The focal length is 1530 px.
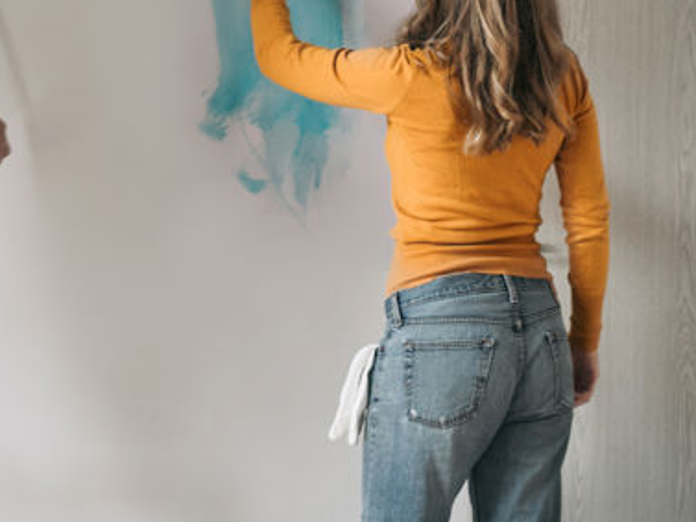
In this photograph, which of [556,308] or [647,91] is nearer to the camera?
[556,308]

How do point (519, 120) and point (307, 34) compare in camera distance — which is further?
point (307, 34)

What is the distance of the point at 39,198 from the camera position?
2772 millimetres

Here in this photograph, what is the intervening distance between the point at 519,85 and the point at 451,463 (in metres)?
0.55

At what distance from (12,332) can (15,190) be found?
27 centimetres

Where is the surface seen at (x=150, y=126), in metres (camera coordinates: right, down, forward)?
(-0.36, -0.25, 2.78)

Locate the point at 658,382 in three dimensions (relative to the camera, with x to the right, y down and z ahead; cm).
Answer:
(56, 23, 293)

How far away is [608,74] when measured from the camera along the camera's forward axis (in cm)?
285

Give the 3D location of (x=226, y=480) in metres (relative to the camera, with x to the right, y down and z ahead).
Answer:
(-0.23, 0.41, 2.88)

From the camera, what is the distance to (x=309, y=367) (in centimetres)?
287

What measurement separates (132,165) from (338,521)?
2.54ft

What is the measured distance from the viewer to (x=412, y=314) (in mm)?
2285

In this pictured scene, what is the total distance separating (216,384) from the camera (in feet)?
9.35

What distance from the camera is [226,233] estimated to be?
2823mm

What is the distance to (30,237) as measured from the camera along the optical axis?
278cm

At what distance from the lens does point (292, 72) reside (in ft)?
7.91

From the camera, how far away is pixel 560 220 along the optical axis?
2.85 meters

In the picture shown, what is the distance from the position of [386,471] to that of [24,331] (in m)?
0.84

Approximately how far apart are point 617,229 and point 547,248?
215mm

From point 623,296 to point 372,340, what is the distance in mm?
460

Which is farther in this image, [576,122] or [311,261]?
[311,261]
